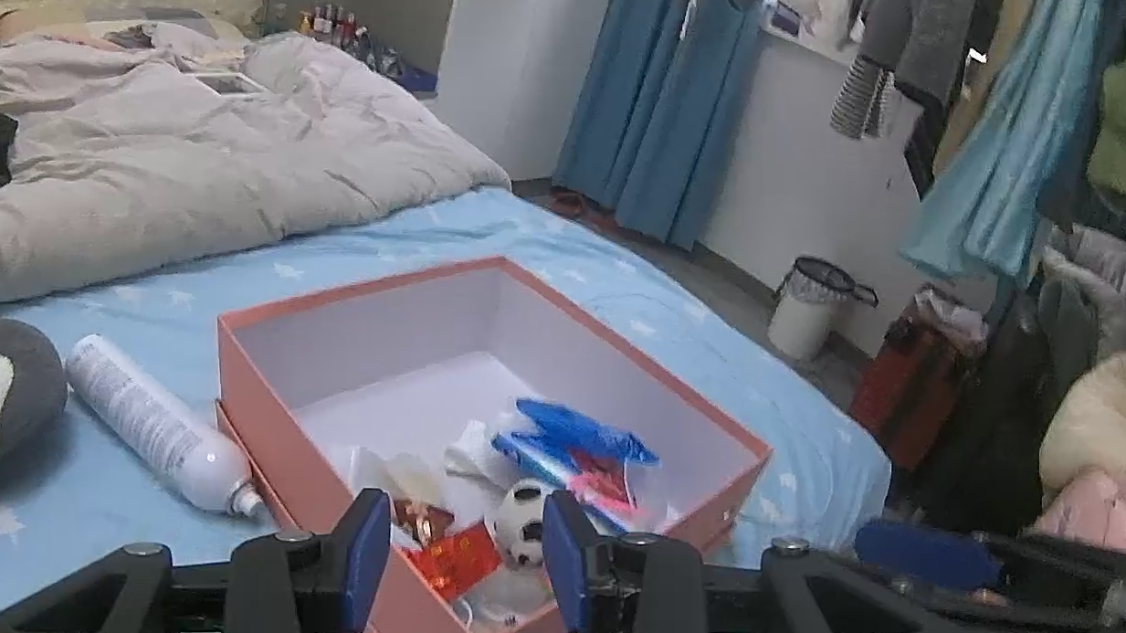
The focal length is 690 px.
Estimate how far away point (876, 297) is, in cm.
199.1
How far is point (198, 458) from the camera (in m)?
0.483
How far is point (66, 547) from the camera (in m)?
0.432
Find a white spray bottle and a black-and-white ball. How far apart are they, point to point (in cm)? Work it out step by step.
White spray bottle: pixel (193, 456), depth ≈ 48.2 cm
Black-and-white ball: pixel (517, 522), depth ≈ 48.4 cm
Difference in the image plane ≈ 24.6 cm
Depth difference = 48.4 - 48.2 = 0.2 cm
Straight-line distance = sqrt(difference in the image plane^2 + depth difference^2) = sqrt(24.6^2 + 0.2^2) = 24.6 cm
